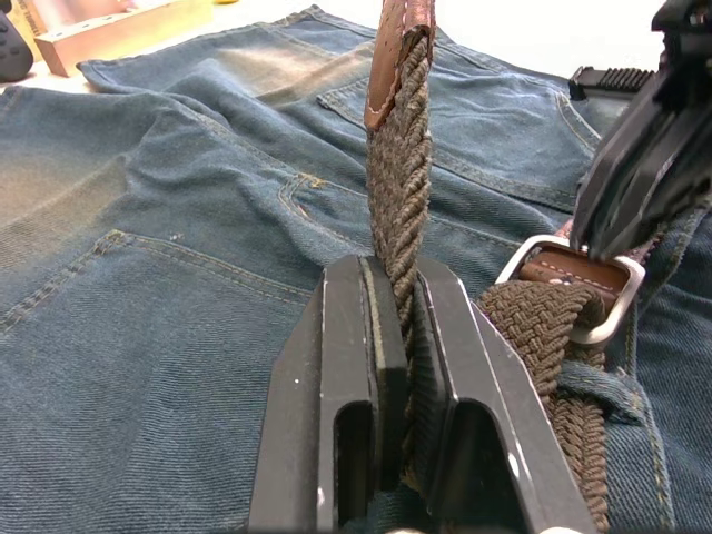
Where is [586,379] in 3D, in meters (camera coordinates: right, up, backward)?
(0.068, -0.034, -0.127)

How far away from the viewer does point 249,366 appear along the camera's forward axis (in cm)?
17.7

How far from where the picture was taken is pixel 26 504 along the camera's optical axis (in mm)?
142

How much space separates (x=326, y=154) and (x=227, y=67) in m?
0.211

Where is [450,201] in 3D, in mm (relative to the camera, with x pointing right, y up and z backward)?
(52, 34, -237)

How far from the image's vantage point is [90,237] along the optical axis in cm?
24.1

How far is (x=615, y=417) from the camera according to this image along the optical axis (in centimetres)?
12.1

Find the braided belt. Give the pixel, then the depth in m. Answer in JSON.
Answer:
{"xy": [399, 189], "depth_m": 0.079}

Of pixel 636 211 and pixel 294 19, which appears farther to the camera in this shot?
pixel 294 19

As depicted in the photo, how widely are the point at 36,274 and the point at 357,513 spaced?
0.749 ft

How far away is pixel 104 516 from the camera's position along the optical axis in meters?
0.137

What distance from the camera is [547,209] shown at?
23.5cm

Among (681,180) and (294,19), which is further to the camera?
(294,19)

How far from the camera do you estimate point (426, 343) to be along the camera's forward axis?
0.066 meters

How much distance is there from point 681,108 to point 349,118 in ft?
0.718

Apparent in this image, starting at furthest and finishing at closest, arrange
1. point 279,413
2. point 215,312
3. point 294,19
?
point 294,19, point 215,312, point 279,413

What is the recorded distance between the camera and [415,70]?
77 mm

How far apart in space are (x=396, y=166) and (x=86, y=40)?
0.499m
